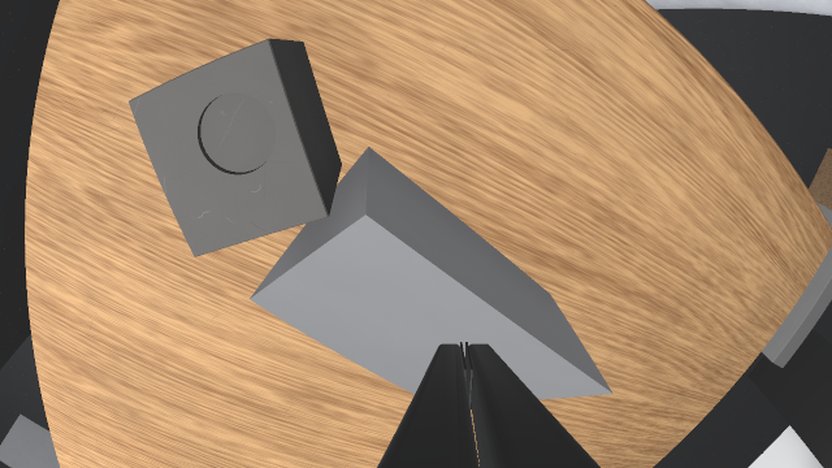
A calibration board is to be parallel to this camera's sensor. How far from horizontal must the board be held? 26°
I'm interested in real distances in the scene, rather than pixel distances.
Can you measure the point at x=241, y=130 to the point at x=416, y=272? 0.085 meters
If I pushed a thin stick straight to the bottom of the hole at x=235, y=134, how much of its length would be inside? 0.003 meters
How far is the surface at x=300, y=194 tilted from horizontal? 0°
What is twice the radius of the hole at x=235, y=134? 0.031 meters
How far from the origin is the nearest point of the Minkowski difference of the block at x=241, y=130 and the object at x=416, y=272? 0.005 meters
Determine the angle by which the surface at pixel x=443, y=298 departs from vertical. 53°
